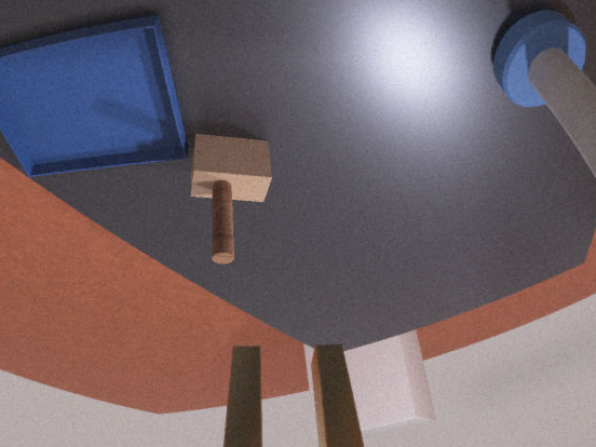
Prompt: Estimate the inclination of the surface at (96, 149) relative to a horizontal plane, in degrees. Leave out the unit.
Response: 0

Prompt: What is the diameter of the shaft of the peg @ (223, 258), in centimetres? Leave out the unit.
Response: 1.6

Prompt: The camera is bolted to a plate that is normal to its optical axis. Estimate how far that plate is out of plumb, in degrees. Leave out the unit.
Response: 35

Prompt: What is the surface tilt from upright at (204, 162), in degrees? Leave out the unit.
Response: 0

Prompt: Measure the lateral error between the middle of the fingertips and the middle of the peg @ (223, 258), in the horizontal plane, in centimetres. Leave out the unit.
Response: 13.4

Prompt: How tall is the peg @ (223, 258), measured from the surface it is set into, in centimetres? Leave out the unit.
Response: 6.7

